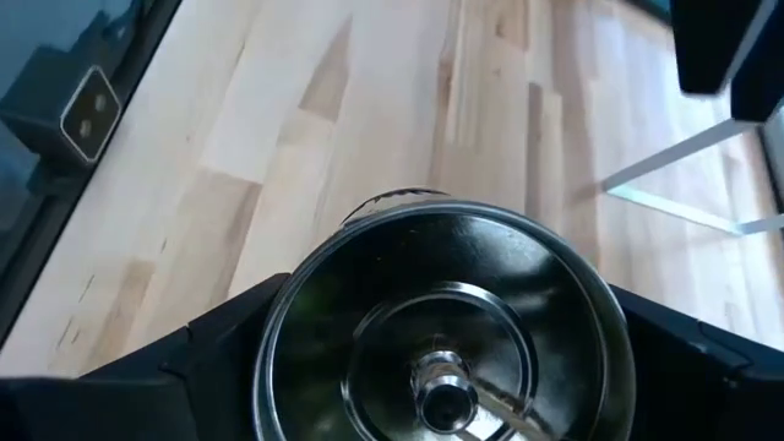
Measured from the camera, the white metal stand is 40.0 centimetres away.
